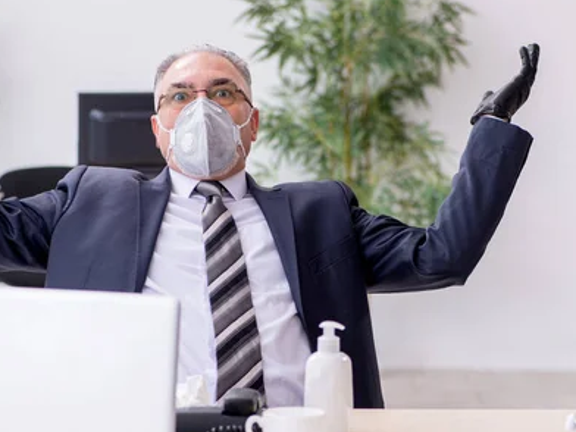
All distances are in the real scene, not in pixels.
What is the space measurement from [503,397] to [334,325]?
352 cm

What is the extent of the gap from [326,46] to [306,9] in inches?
9.2

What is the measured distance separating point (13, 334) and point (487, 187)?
97cm

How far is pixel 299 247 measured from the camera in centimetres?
236

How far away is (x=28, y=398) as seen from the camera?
1.53 meters

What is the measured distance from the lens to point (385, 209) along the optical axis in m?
5.32

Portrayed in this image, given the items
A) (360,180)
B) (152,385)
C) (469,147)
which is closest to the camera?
(152,385)

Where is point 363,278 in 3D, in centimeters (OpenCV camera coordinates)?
(14, 12, 243)

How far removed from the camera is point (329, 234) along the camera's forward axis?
7.89 ft

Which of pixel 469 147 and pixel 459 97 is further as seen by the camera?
pixel 459 97

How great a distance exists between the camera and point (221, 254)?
2.35 meters

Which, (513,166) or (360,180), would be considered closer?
(513,166)

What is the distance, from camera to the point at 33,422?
1.53 m

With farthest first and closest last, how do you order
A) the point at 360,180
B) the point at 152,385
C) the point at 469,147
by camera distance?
the point at 360,180 > the point at 469,147 > the point at 152,385

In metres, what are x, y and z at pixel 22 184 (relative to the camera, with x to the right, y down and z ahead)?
(-1.01, -0.12, 4.82)

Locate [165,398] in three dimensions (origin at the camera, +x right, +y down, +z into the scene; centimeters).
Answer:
(-14, 21, 148)

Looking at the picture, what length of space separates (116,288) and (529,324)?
372 cm

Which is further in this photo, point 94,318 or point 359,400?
point 359,400

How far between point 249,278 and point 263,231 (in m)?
0.11

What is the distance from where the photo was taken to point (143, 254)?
2330mm

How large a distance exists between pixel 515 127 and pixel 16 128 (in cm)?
378

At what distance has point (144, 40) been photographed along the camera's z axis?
5.60 metres

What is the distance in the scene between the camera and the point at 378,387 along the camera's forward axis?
235 cm
